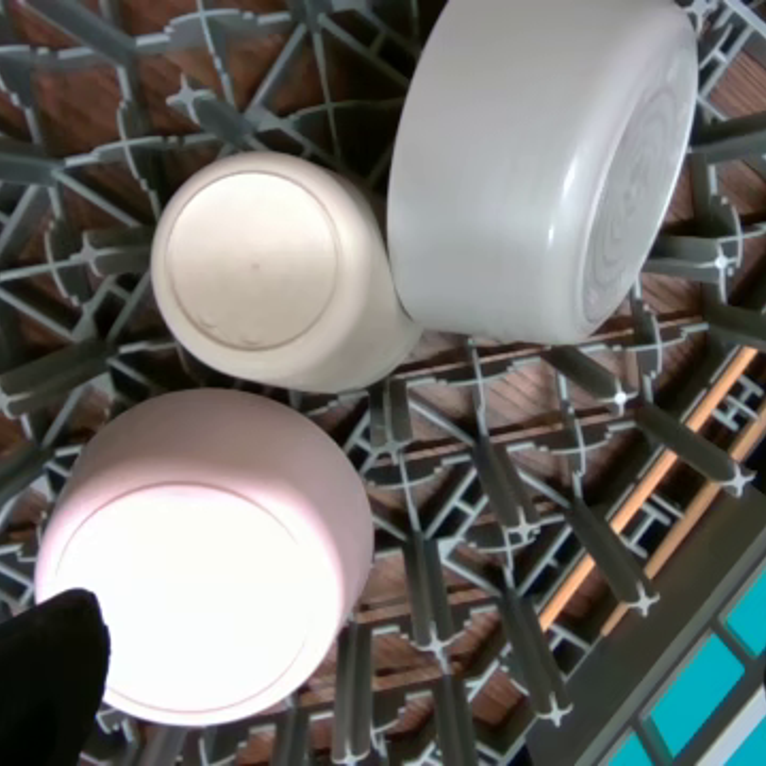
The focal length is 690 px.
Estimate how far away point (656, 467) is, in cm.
30.0
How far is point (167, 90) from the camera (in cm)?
27.0
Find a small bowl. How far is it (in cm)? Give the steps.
Position in the image: (271, 269)
Opposite edges: (167, 323), (381, 238)
Span in the image = √((381 - 167)² + (323 - 238)²) = 230 px
True span ≈ 6.0 cm
Depth = focal length × true span / span in the image = 690 × 6.0 / 230 = 18.0 cm
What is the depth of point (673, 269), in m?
0.253
